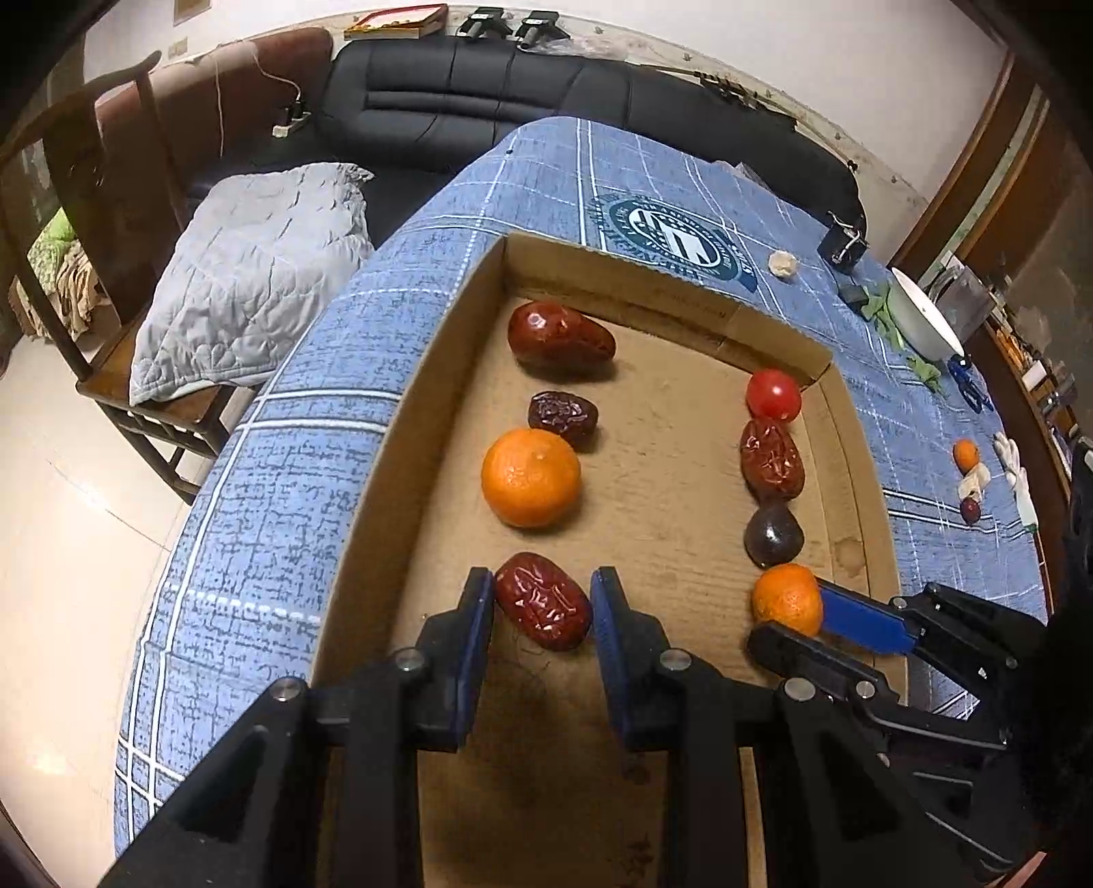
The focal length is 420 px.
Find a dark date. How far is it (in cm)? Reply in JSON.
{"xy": [564, 417], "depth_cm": 15.0}
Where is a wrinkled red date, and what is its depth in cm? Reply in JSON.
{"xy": [544, 602], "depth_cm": 10.9}
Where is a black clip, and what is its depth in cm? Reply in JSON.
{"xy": [844, 243], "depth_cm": 35.8}
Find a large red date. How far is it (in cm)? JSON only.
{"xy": [559, 337], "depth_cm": 15.9}
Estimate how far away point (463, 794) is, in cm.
9.5
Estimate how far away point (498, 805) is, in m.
0.095
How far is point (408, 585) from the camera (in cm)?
12.4
